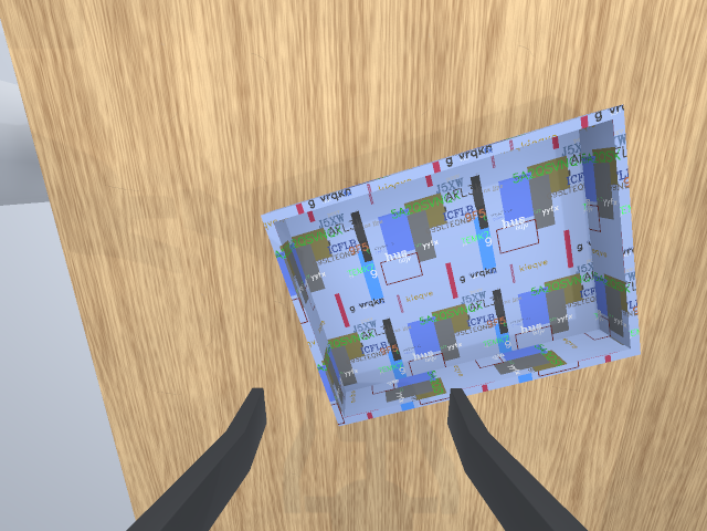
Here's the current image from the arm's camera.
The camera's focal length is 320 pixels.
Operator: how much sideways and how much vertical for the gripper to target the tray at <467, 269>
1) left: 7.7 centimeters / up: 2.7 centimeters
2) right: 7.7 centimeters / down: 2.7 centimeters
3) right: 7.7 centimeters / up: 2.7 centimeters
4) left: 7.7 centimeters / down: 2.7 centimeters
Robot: 3
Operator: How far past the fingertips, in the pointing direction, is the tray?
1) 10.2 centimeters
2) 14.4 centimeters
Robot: 1
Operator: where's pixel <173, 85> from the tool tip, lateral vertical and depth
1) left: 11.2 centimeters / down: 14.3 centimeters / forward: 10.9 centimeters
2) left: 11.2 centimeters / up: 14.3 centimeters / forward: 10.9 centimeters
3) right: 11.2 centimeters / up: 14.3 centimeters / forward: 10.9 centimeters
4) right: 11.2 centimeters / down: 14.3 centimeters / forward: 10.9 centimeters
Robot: 2
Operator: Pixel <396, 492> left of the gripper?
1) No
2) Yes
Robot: 1
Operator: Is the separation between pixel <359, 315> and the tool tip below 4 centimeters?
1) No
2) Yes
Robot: 1
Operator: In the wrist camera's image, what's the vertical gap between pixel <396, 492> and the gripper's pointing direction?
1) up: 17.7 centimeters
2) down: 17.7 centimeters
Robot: 2
